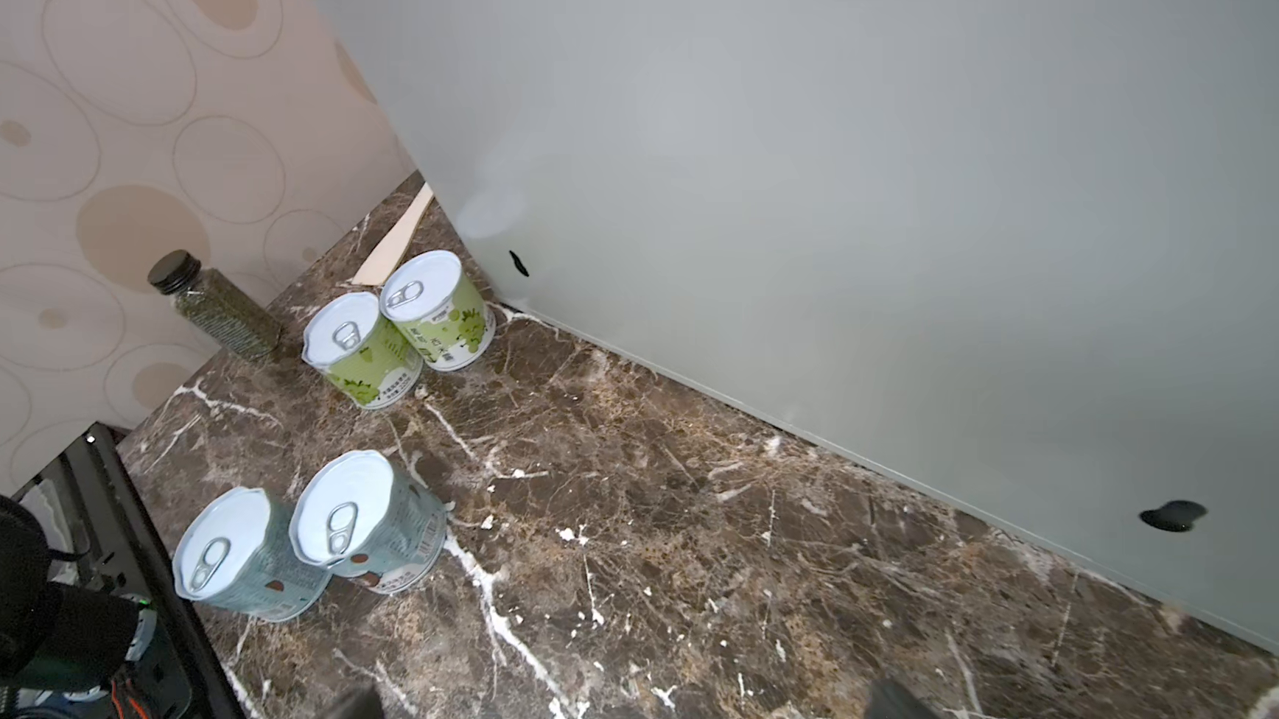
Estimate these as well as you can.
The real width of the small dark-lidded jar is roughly 50 mm.
